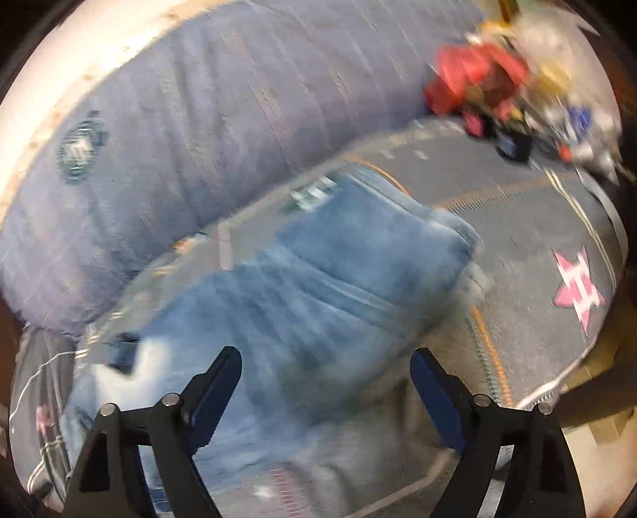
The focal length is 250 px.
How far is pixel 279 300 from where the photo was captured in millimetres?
212

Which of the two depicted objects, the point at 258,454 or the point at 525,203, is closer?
the point at 258,454

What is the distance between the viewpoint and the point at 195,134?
0.36 meters

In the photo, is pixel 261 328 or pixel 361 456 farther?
pixel 261 328

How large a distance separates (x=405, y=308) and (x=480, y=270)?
8.5 centimetres

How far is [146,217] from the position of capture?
38.5 centimetres

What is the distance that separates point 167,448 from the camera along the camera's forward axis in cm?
4.1

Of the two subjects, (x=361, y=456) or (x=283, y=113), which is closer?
(x=361, y=456)

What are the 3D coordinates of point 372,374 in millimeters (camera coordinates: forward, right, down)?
(160, 39, 82)

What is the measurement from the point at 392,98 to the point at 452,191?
336 mm

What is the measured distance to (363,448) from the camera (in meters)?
0.13

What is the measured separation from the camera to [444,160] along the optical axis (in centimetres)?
30.5

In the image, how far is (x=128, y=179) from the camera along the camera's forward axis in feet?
1.14

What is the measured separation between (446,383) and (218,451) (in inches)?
7.85

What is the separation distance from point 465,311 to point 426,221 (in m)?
0.10

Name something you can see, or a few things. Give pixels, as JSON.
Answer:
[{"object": "jeans", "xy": [319, 279]}]

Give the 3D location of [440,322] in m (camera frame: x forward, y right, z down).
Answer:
(0.170, 0.095, 0.048)

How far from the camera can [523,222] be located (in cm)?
20.5
